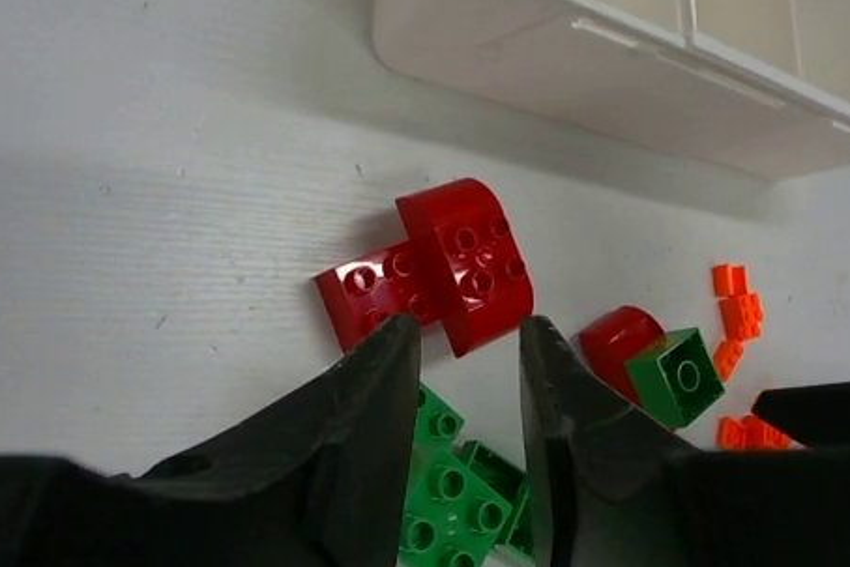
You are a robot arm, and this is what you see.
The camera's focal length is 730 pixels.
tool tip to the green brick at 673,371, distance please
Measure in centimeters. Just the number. 17.5
